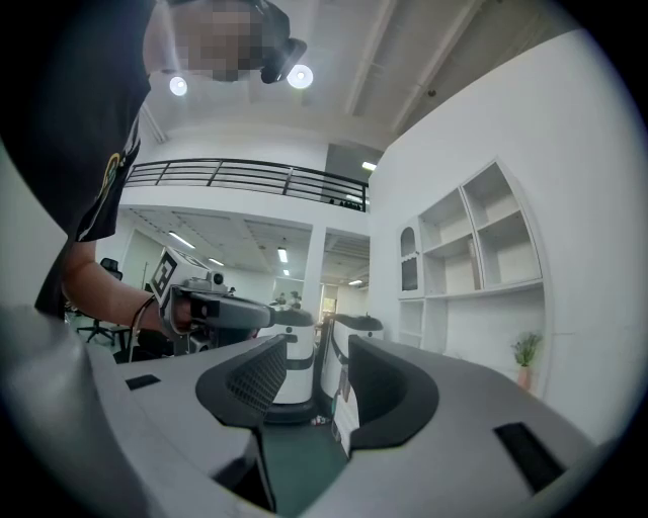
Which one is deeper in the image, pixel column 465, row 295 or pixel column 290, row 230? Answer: pixel column 290, row 230
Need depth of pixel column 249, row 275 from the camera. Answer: 19.9 ft
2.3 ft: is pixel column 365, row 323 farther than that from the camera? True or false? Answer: true
